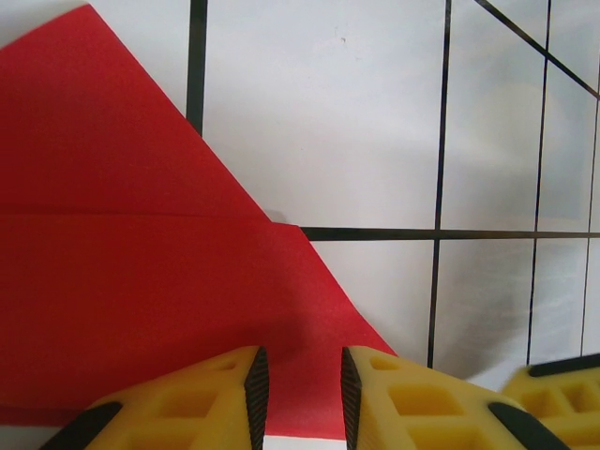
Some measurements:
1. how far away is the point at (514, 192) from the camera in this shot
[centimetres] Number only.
18.7
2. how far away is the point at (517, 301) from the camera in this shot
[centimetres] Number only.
19.5
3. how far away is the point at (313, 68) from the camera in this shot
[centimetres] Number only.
10.3
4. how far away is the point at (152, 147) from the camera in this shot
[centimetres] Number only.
7.6
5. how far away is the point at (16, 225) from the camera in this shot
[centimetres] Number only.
6.3
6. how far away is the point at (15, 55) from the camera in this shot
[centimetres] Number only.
6.2
